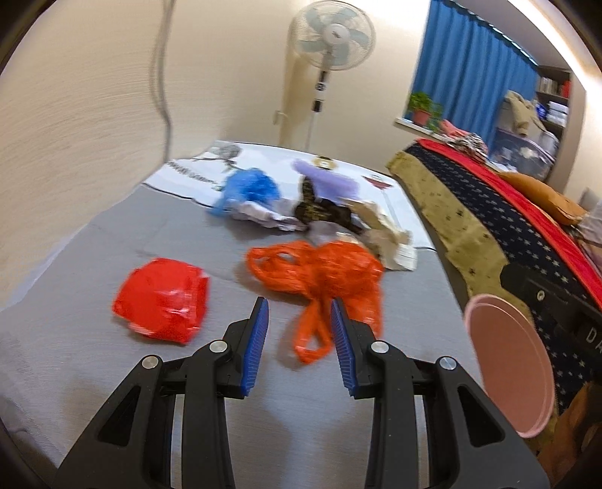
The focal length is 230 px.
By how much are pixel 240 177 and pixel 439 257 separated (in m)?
0.619

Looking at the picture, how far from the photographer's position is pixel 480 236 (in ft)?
1.469

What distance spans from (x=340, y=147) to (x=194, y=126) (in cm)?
125.5

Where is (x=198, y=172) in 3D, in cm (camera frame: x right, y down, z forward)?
(-18.6, -13.3, 37.6)

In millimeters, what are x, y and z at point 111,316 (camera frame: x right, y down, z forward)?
(-164, 62, 145)

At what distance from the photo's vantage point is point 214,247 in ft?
0.809

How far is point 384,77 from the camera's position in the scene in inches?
44.94

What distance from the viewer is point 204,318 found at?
175 mm

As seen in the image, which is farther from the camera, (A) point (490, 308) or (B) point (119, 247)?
(A) point (490, 308)

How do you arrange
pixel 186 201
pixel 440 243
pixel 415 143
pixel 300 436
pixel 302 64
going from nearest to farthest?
pixel 300 436 → pixel 186 201 → pixel 440 243 → pixel 415 143 → pixel 302 64

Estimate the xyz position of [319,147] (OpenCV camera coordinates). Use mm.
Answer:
(126, -675, 1485)

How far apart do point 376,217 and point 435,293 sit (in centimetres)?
12.0

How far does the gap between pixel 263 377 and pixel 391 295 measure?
0.526 ft

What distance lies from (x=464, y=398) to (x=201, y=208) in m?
0.331

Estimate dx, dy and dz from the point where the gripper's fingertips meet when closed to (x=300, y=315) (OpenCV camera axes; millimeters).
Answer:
(0, 27, 69)

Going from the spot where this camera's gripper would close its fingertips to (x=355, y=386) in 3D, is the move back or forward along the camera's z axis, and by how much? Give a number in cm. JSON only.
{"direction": "back", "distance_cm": 6.9}

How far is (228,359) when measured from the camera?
72mm

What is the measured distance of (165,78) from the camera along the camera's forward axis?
0.818ft

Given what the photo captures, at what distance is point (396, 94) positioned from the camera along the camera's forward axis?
1206 millimetres

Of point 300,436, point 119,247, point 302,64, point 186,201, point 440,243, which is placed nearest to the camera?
point 300,436

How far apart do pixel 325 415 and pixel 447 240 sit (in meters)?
0.645

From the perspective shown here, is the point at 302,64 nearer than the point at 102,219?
No

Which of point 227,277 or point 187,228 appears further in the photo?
point 187,228

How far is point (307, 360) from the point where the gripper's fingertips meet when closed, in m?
0.052

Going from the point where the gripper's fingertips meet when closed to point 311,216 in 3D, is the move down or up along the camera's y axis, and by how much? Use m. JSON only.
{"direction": "up", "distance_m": 0.071}

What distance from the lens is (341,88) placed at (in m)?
1.219

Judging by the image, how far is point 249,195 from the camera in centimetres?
26.4
